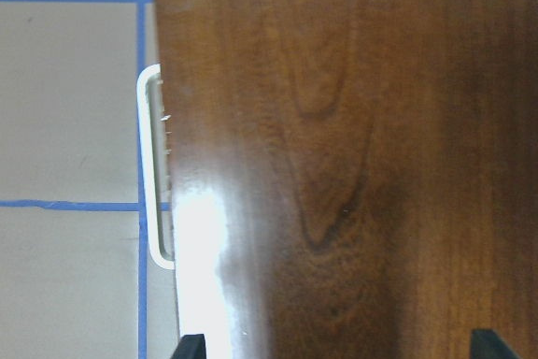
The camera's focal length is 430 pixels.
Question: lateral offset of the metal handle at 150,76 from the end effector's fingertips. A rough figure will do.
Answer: 15cm left.

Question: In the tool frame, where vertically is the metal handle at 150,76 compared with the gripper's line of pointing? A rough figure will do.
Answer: 13cm up.

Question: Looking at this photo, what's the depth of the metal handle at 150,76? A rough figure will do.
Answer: 38cm.

